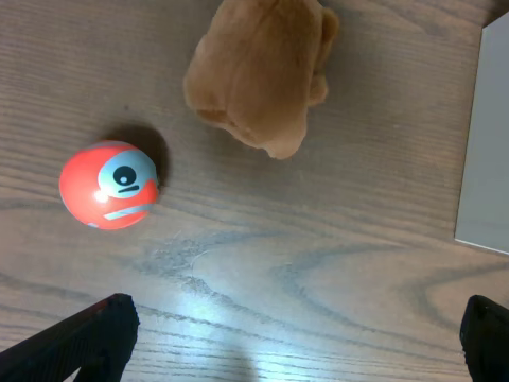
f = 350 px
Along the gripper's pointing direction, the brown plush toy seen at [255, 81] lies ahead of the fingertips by 5.4 inches.
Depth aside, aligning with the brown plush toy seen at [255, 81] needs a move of 0.9 inches to the left and 1.6 inches up.
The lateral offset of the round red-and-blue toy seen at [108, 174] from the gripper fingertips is 4.4 inches to the left.
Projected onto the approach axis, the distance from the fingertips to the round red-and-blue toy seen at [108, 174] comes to 4.7 inches.
